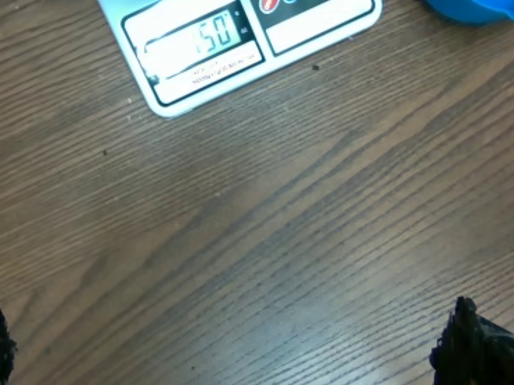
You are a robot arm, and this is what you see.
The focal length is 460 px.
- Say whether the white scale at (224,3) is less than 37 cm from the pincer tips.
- Yes
